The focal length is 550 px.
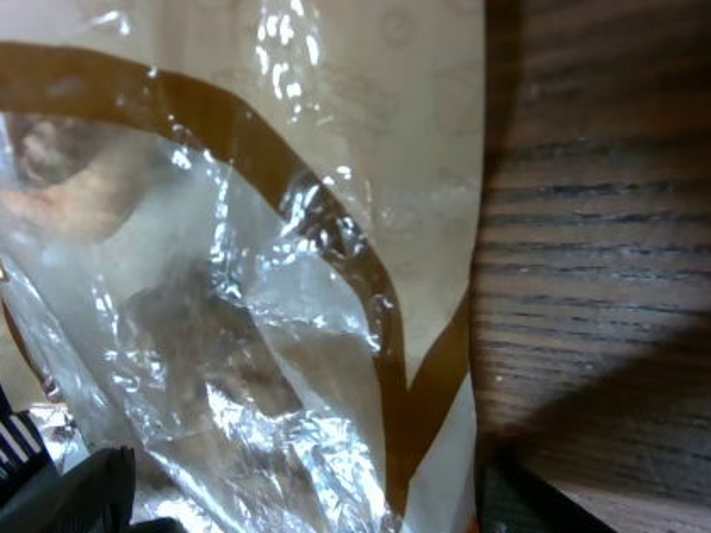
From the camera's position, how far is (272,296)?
0.085 metres

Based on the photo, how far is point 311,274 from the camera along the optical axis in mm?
81

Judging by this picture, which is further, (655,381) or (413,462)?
(413,462)

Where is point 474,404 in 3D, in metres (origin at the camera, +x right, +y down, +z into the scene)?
(0.019, 0.022, 0.090)

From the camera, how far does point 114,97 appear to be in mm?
82

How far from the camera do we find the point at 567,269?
67mm

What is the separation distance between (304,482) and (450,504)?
0.027 m

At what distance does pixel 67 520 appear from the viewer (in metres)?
0.068

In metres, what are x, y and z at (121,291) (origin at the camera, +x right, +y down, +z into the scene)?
(-0.043, 0.005, 0.098)

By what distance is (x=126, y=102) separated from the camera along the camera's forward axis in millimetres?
81

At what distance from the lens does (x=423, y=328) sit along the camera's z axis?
81mm

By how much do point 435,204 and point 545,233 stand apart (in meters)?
0.013

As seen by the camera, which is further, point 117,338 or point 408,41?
point 117,338

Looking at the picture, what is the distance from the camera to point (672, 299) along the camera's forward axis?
0.206ft

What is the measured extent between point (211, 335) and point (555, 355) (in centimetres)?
5.6

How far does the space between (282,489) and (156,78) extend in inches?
3.11

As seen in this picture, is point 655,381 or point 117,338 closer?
point 655,381

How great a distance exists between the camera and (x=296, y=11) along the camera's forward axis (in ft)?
0.203

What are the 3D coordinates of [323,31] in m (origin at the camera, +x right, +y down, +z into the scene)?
(-0.004, -0.026, 0.062)

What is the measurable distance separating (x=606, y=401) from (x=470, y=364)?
19 mm

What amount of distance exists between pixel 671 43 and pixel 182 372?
90 millimetres
